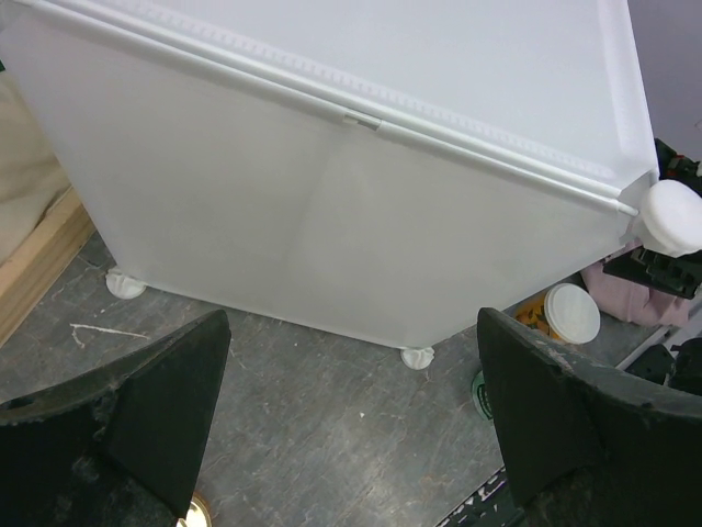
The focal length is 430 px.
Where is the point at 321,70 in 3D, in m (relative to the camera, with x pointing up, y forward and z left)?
(0.077, 0.172, 0.014)

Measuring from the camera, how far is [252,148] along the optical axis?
200mm

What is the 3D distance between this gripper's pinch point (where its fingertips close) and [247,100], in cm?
9.8

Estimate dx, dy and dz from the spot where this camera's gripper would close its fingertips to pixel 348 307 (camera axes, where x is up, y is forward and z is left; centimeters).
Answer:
(-2.0, 22.2, 0.6)

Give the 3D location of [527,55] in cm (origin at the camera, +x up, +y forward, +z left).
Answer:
(10.6, 21.8, -8.7)

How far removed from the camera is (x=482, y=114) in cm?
18.9

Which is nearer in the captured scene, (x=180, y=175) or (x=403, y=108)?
(x=403, y=108)

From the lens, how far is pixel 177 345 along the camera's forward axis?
11.2cm

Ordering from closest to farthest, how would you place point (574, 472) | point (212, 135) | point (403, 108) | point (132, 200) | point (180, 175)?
point (574, 472)
point (403, 108)
point (212, 135)
point (180, 175)
point (132, 200)

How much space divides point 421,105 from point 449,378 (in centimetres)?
35.4

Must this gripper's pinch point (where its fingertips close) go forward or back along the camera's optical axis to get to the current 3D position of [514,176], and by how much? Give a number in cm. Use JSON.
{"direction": "forward", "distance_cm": 3.8}

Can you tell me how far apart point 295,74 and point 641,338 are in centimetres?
59.3

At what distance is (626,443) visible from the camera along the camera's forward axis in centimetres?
6.1

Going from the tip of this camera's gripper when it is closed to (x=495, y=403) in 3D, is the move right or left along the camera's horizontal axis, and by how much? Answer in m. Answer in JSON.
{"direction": "right", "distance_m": 0.043}

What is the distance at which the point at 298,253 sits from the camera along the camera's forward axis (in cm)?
29.1

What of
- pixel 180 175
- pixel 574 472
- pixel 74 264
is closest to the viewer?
pixel 574 472

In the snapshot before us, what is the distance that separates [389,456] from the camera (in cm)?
41.9

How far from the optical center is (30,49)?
0.169 metres

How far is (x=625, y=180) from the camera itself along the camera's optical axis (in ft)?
0.649

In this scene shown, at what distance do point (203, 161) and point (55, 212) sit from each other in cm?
24.7

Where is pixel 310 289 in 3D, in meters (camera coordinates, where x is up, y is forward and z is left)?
(-0.021, 0.348, 0.038)

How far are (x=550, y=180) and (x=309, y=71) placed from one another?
0.113 metres

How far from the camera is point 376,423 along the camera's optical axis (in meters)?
0.428

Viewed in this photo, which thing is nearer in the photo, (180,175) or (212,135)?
(212,135)

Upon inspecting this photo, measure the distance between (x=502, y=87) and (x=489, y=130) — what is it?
0.103 ft
